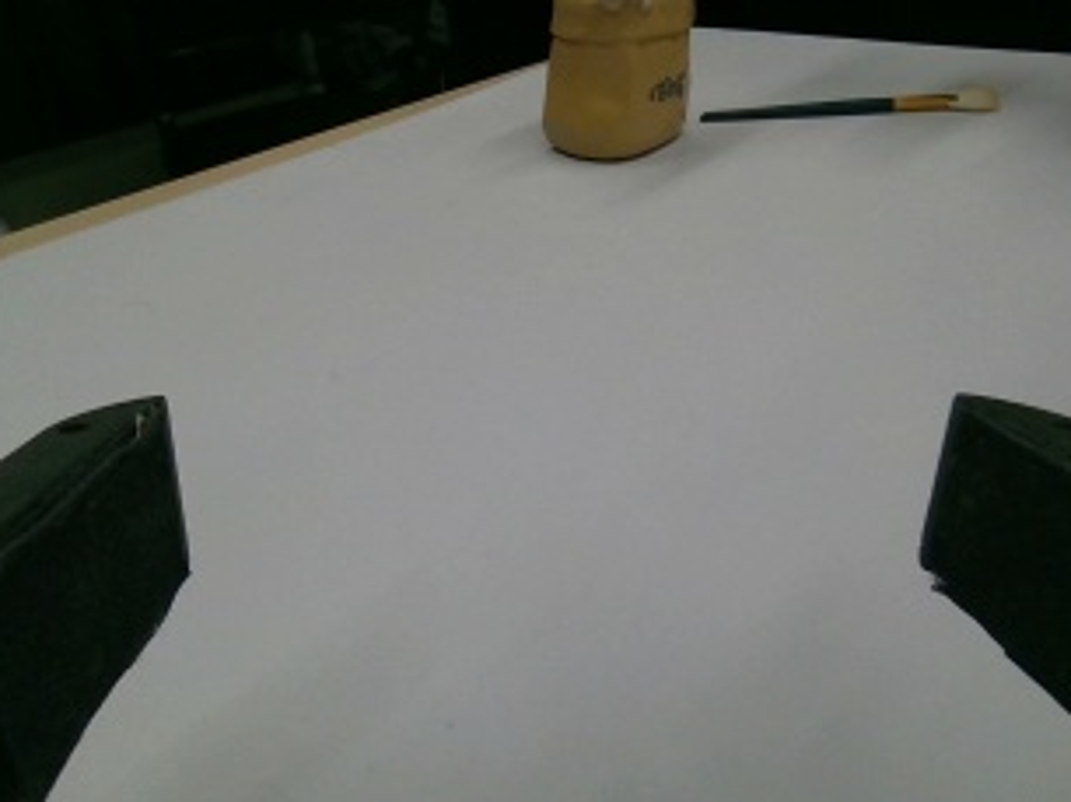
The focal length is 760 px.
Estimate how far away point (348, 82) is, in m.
1.640
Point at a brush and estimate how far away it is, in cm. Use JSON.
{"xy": [978, 99], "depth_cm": 44.0}
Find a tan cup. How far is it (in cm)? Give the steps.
Position in the image: (621, 40)
Edge pixels: (546, 75), (689, 83)
Size in pixels = √((689 - 546)² + (83 - 75)²) = 143 px
Real size ≈ 7.7 cm
Depth = focal length · real size / size in pixels = 760 · 7.7 / 143 = 40.9 cm
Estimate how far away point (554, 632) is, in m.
0.171
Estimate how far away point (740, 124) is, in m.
0.449
